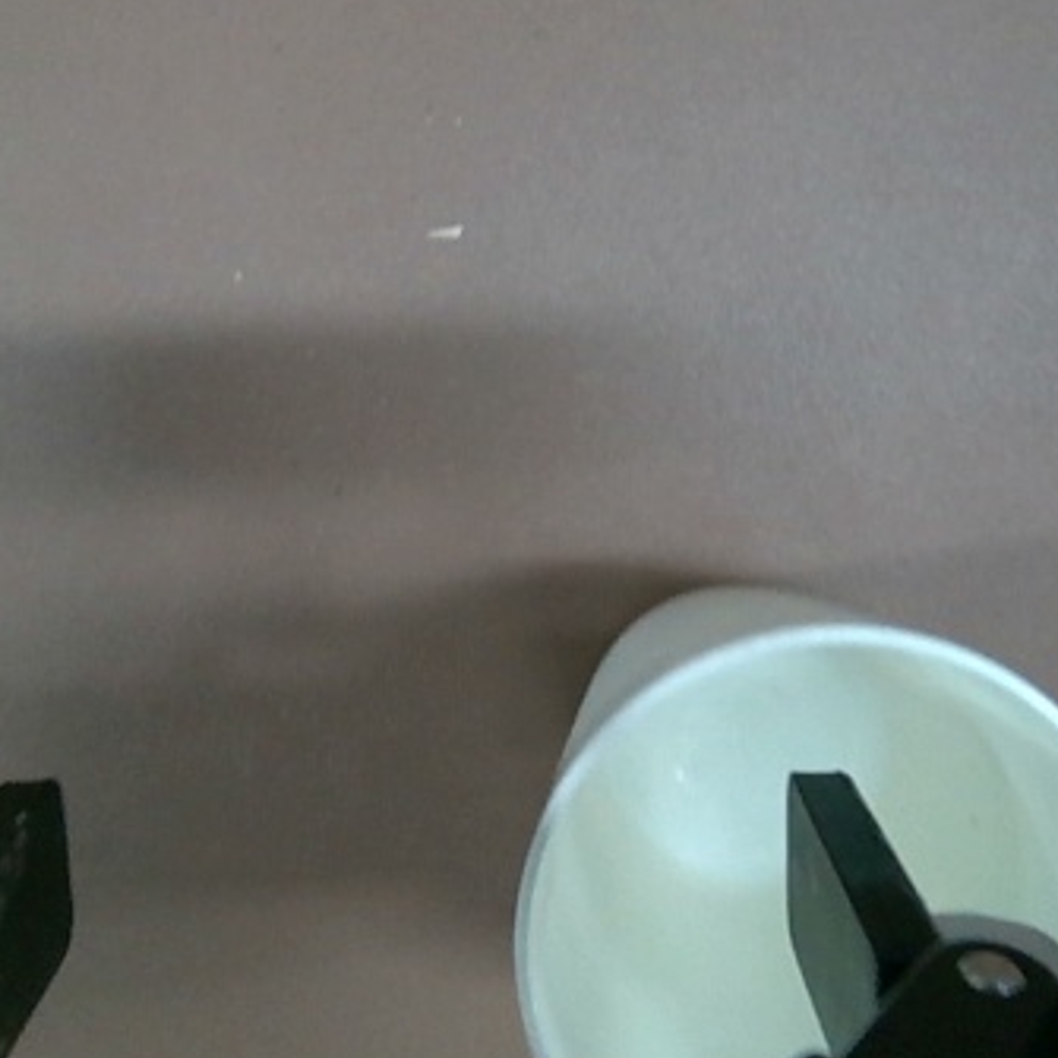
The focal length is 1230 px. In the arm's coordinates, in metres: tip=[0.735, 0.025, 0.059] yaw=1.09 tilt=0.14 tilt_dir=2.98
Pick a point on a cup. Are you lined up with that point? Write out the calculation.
Cup: pixel (658, 974)
Spot straight below the gripper: (460, 683)
Error right in the image ≈ 0.033 m
Error up in the image ≈ -0.038 m
Image right, in the arm's axes = (cos(yaw), sin(yaw)) = (cos(1.09), sin(1.09)) = (0.462, 0.887)
Image up, in the arm's axes = (-sin(yaw), cos(yaw)) = (-0.887, 0.462)
Move = error right * image right + error up * image up = 0.033 * (0.462, 0.887) + (-0.038) * (-0.887, 0.462) = (0.049, 0.012) m
Goal = tip + move = (0.735, 0.025) + (0.049, 0.012) = (0.784, 0.037) m
Distance to move = sqrt(0.049^2 + 0.012^2) = 0.050 m
Lined up (within 0.02 m)? 0.050 >= 0.02, so no
